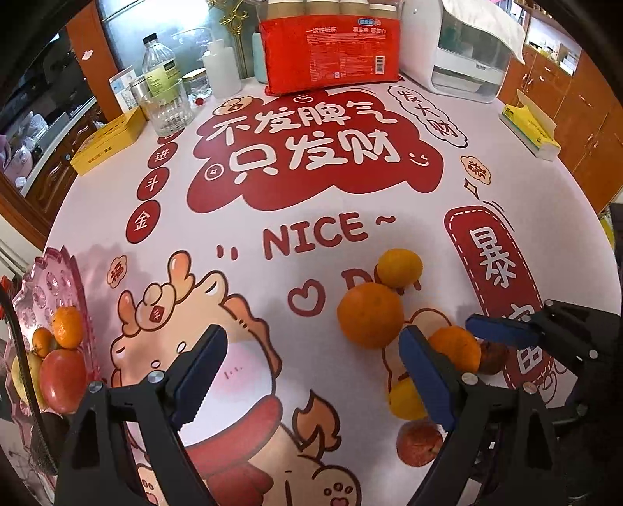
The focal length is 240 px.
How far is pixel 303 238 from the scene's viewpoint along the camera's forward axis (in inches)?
8.29

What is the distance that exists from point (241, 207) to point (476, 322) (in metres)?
0.23

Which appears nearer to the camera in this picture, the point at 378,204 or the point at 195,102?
the point at 378,204

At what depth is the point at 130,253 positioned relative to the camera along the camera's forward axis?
214 millimetres

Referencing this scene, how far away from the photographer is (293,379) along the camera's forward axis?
0.16 metres

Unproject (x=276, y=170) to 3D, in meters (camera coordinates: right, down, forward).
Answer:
(-0.037, -0.105, 0.252)

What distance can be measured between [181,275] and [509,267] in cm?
32.9

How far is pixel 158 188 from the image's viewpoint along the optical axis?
25.6cm

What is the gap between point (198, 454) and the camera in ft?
0.42

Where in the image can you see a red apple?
[62,380]

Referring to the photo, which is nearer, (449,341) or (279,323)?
(449,341)

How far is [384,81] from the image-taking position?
382 mm

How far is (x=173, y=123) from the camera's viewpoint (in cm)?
31.0

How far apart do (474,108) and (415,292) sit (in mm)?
490

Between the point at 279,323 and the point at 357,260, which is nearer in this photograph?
the point at 279,323

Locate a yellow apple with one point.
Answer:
(21, 376)

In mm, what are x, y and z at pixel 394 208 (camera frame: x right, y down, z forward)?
(84, -55, 223)

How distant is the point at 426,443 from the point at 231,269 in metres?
0.20

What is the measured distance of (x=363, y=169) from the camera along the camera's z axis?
9.78 inches
